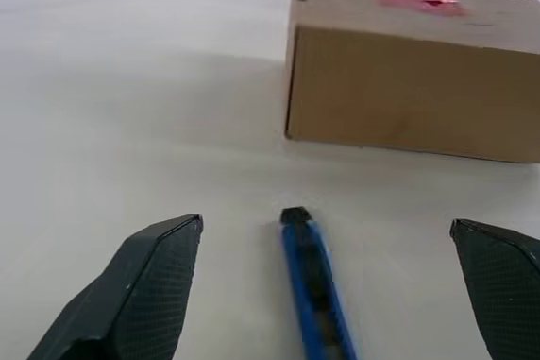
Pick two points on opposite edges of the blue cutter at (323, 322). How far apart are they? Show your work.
Actual size ~ 1.5 cm
Edge pixels: (300, 328), (344, 317)
Apparent size = sqrt((344 - 300)**2 + (328 - 317)**2) = 45 px
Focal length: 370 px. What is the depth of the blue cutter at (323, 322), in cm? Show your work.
Depth = focal length * actual size / apparent size = 370 * 1.5 / 45 = 12.3 cm
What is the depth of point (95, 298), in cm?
6.1
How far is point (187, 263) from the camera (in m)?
0.090
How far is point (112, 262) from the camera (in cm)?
6.8
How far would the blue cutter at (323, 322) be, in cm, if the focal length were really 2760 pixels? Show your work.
Depth = focal length * actual size / apparent size = 2760 * 1.5 / 45 = 92.0 cm
